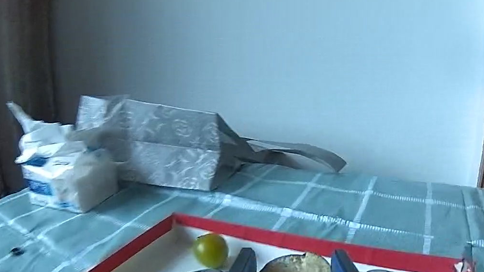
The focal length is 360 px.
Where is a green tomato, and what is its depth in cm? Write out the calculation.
Location: (210, 248)
Edges: (192, 250), (228, 250)
Size in pixels = 228 − 192 = 36 px
Real size ≈ 3.6 cm
Distance = focal length × real size / size in pixels = 360 × 3.6 / 36 = 36.0 cm
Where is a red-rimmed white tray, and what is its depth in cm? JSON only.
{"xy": [159, 254], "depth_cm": 36.0}
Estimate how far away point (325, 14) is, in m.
0.69
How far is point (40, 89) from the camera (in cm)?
95.7
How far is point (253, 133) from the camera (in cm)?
82.4
